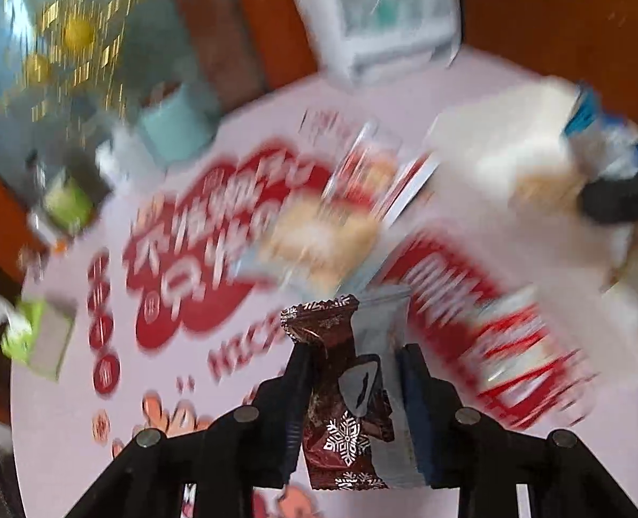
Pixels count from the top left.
Range to the spot at (621,181)?
a. 8.2 cm
b. 3.8 cm
-> a. 8.2 cm
Report the depth value at the spot at (288,163).
a. 22.9 cm
b. 46.5 cm
-> b. 46.5 cm
how far away is the spot at (246,77) from the camera in this shot
a. 39.1 cm
b. 61.1 cm
-> b. 61.1 cm
Which is closest to the camera between the spot at (359,170) and the spot at (492,190)?
a. the spot at (359,170)
b. the spot at (492,190)
-> b. the spot at (492,190)
How far apart are the spot at (621,181) and the spot at (359,170) in real space, point to point?
a. 28.1 cm
b. 49.3 cm
-> a. 28.1 cm
